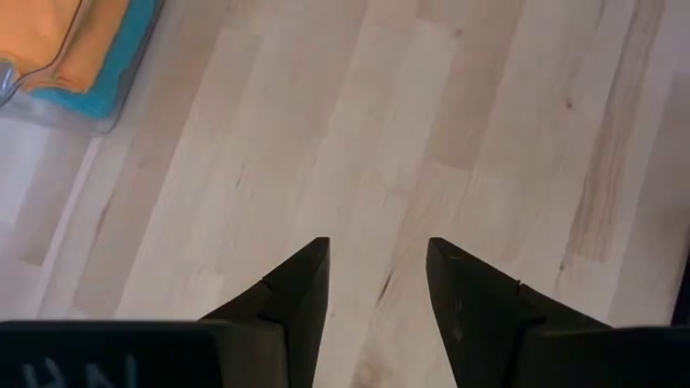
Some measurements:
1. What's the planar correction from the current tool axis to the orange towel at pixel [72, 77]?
The sideways and vertical offset from the gripper's axis to the orange towel at pixel [72, 77] is 24.9 centimeters to the left and 5.2 centimeters up.
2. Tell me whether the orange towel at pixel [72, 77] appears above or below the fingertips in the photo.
The orange towel at pixel [72, 77] appears above the fingertips in the photo.
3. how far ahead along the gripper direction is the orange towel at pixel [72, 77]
The along-axis distance from the fingertips to the orange towel at pixel [72, 77] works out to 21.9 centimeters.
